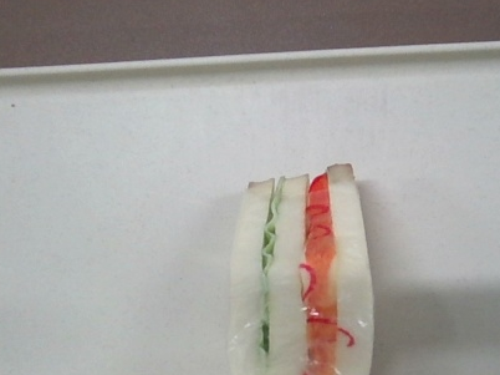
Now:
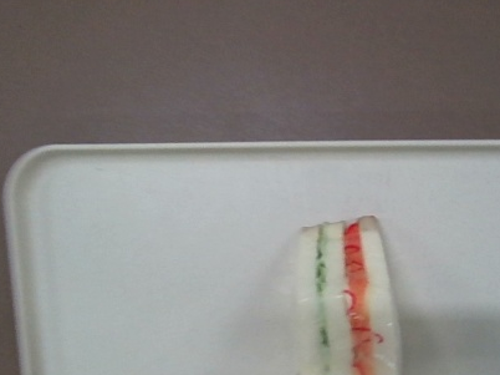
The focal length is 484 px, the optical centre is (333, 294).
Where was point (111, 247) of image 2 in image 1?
[36, 205]
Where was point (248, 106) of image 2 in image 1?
[198, 12]
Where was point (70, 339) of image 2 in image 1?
out of view
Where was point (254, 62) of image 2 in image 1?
out of view
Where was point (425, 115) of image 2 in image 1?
[431, 13]
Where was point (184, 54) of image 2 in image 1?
out of view
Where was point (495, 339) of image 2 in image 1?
out of view
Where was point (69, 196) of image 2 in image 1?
out of view
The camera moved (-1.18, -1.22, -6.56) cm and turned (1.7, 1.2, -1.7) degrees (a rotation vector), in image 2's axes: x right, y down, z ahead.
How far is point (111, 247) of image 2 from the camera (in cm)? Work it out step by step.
Same point in image 1: (36, 205)
Lens distortion: small
With the camera's turn undone = (36, 205) rotated by (-1.7, -1.2, 1.7) degrees = (26, 210)
Parallax in x = 26 - 111 = -85 px
Pixels from centre = 26 - 333 = -307 px
Depth = (focal length * move right - pixels from centre * move ahead) / parallax = (484 * (-1.18) - (-307) * (-6.56)) / (-85) = (-571.12 - 2013.92) / (-85) = -2585.04 / (-85) = 30.4 cm
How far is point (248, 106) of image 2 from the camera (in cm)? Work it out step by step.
Same point in image 1: (198, 12)
Lens distortion: small
With the camera's turn undone = (198, 12) rotated by (-1.7, -1.2, 1.7) degrees = (198, 25)
Parallax in y = 25 - 106 = -81 px
Pixels from centre = 25 - 294 = -269 px
Depth = (focal length * move down - pixels from centre * move ahead) / parallax = (484 * (-1.22) - (-269) * (-6.56)) / (-81) = (-590.48 - 1764.64) / (-81) = -2355.12 / (-81) = 29.1 cm
